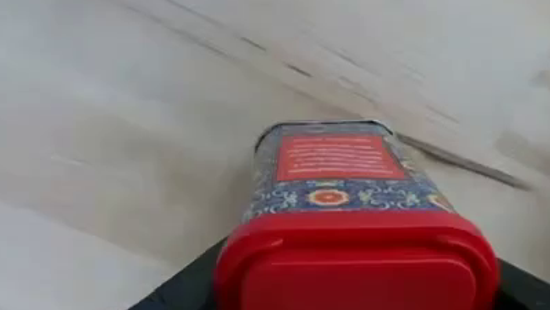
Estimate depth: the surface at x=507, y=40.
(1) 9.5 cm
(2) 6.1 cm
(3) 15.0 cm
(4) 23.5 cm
3
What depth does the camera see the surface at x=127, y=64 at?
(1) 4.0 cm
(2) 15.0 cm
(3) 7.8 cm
2
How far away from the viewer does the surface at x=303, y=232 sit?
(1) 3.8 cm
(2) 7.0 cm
2
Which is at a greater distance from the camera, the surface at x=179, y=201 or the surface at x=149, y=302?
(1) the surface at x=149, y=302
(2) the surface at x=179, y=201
2
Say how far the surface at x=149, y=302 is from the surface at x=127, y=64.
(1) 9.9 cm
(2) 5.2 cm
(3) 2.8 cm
1
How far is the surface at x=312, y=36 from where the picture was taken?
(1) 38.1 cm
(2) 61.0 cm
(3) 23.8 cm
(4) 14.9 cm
4
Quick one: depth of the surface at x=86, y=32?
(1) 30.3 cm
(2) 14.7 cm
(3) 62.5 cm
2
